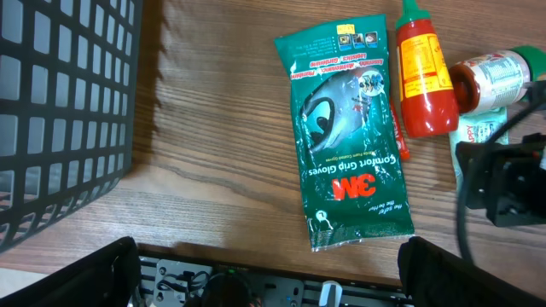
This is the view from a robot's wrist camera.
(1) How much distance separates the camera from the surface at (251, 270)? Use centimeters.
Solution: 37.7
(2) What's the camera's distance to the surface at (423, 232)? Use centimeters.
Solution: 38.9
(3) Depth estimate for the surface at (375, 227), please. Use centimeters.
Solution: 37.3
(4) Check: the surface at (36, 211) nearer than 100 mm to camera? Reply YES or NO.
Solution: NO.
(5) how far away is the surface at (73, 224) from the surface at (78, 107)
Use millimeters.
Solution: 243
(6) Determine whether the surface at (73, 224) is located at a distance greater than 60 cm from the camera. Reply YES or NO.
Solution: NO.
